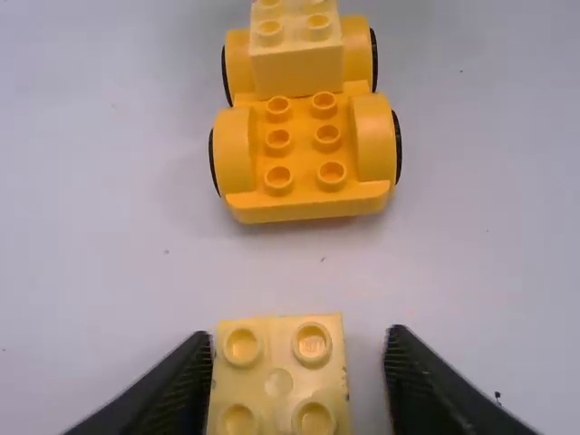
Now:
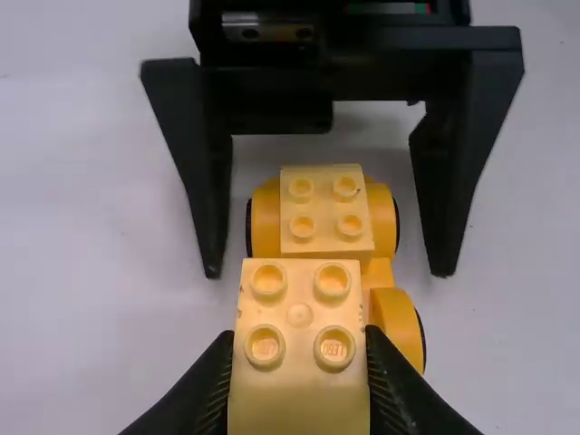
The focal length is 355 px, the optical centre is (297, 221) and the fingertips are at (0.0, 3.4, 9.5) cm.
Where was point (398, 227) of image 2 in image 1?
[374, 56]
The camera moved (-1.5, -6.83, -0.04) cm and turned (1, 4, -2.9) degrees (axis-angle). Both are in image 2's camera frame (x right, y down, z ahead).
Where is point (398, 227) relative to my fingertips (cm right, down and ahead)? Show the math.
Same point in image 1: (374, 56)
Lens distortion: small
Corrected for the turn = (374, 56) rotated by (-1, -4, 2.9) degrees = (356, 69)
Disparity in y = 69 - 227 = -158 px
Pixels from centre = 69 - 221 = -152 px
Depth = (focal length · move down - pixels from centre · move ahead) / disparity = (355 · (-6.83) - (-152) · (-0.04)) / (-158) = (-2424.65 - 6.08) / (-158) = -2430.73 / (-158) = 15.4 cm
Right of the camera = (x - centre x) · depth / focal length = (398 - 297) · 15.4 / 355 = 4.4 cm
Down from the camera = (y - centre y) · depth / focal length = (227 - 221) · 15.4 / 355 = 0.3 cm
Offset = (right, down, depth) - fingertips = (4.4, 0.3, 15.4) - (0.0, 3.4, 9.5) = (4.4, -3.1, 5.9) cm
Between the fingers? no
